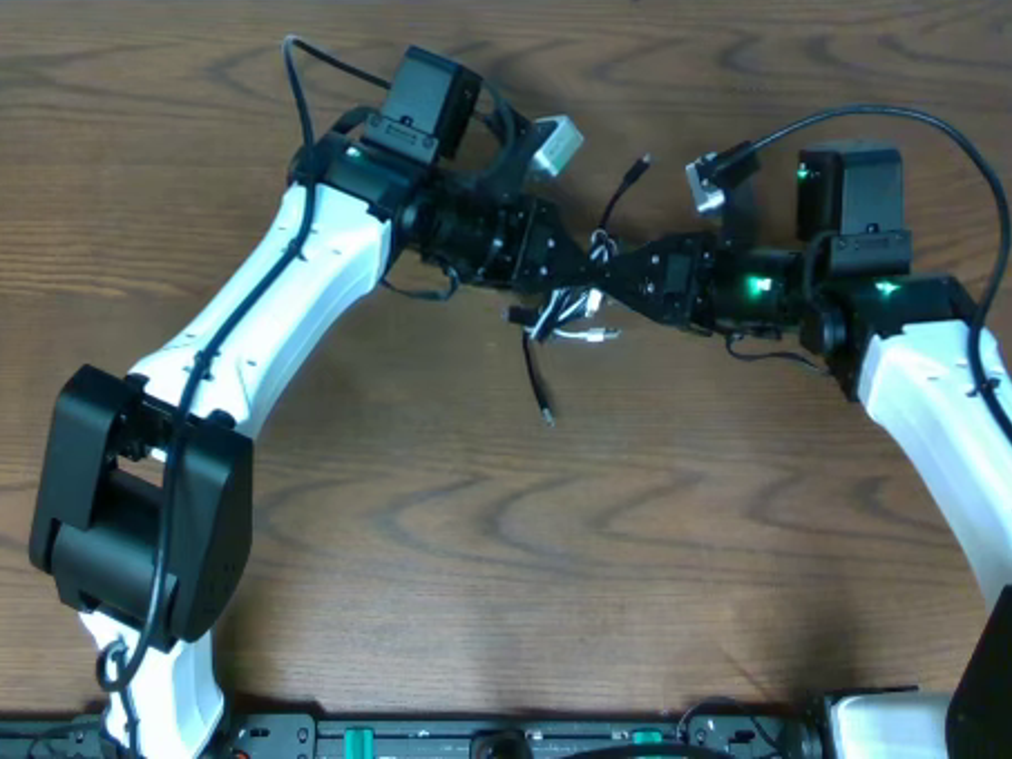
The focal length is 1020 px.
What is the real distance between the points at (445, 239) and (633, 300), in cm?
15.6
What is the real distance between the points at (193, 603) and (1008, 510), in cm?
37.8
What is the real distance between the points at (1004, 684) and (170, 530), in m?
0.370
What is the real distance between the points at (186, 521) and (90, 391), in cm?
7.5
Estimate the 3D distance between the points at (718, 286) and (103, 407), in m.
0.433
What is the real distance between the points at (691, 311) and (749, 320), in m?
0.044
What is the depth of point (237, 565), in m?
0.528
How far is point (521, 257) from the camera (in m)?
0.695
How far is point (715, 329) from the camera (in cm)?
72.7
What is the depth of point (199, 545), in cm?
46.8
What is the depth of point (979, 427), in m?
0.502
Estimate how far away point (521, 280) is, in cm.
69.7
